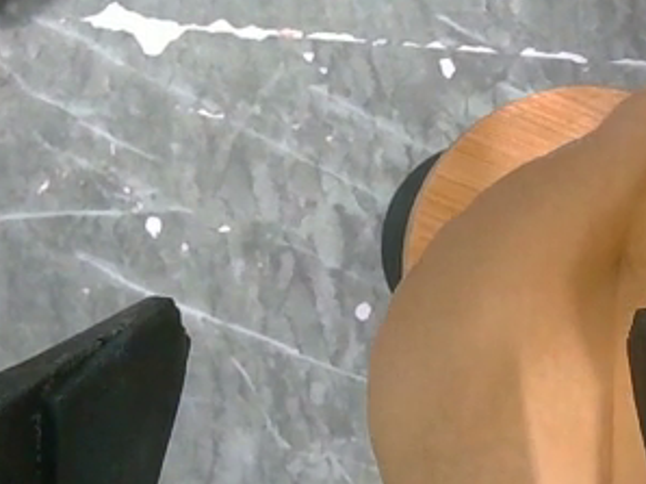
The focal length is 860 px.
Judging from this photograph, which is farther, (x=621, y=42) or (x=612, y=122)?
(x=621, y=42)

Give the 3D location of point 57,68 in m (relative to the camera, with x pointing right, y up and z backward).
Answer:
(-0.108, 0.072, -0.365)

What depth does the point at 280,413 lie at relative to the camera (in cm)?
37.3

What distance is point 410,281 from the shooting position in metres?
0.141

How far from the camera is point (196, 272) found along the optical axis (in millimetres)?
369

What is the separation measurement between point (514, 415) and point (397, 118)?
8.39 inches

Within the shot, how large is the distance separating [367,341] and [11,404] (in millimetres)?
278

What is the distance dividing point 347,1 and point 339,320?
0.450 ft

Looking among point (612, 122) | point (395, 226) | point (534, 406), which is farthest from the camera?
point (395, 226)

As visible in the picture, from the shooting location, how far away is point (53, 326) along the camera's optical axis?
369 millimetres

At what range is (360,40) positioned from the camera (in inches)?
14.44

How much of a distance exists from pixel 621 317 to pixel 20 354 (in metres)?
0.259

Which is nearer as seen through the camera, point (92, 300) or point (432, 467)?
point (432, 467)

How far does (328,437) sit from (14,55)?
0.205 m

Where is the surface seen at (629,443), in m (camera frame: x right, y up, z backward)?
(0.067, -0.044, -0.181)

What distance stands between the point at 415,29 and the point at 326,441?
182 mm

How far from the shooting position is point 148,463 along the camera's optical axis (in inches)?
5.50

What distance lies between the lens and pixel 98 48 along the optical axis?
36.5 centimetres

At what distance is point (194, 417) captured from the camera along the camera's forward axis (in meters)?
0.372

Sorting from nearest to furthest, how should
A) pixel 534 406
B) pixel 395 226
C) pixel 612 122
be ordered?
pixel 612 122 → pixel 534 406 → pixel 395 226

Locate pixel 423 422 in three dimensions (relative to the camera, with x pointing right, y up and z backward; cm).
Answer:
(1.8, -3.2, -15.2)

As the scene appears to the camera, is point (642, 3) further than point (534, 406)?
Yes

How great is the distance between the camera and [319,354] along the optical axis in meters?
0.372
